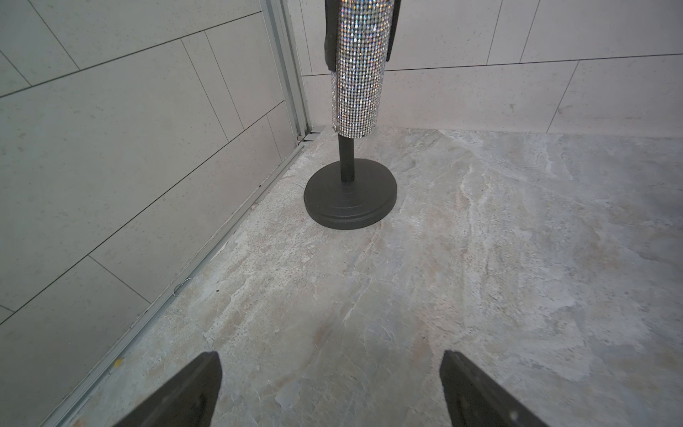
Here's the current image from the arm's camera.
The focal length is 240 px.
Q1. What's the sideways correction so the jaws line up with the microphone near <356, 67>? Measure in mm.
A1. Right: 16 millimeters

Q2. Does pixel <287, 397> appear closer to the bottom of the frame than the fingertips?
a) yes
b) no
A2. a) yes

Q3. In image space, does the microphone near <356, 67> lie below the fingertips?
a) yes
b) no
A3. b) no

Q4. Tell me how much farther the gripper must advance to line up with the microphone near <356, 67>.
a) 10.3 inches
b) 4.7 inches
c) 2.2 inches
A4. b) 4.7 inches

